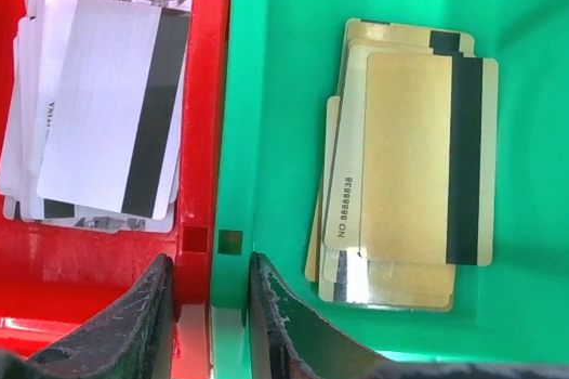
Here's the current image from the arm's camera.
[INFO] L/R of the green bin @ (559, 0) w.r.t. gripper: right
[INFO] end effector approach distance the green bin: 7.4 cm
